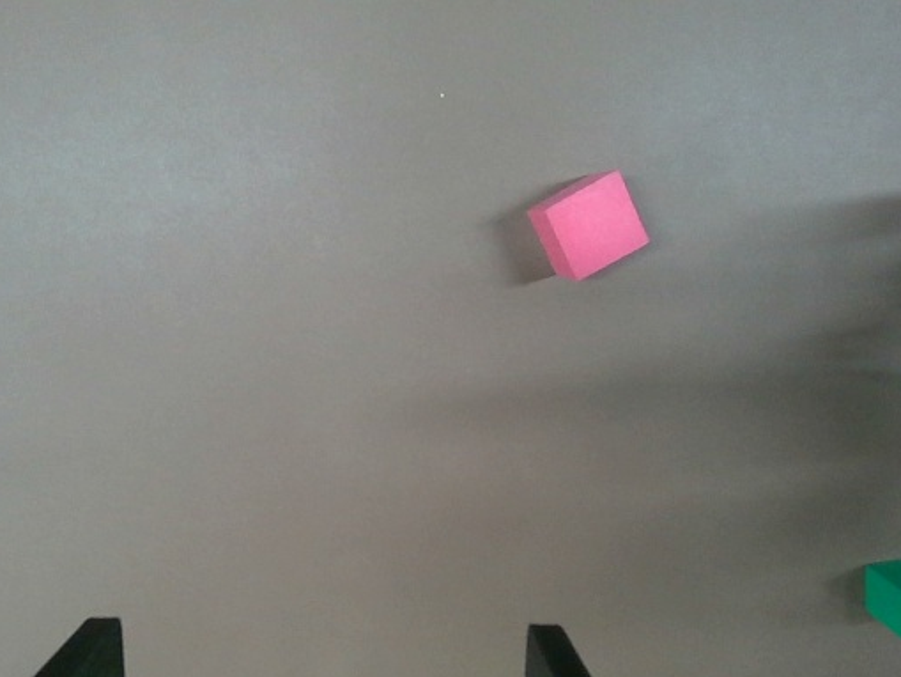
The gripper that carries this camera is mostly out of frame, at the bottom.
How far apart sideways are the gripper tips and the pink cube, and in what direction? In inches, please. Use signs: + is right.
6.7
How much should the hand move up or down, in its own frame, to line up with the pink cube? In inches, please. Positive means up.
6.4
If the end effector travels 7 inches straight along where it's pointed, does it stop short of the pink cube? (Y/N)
Y
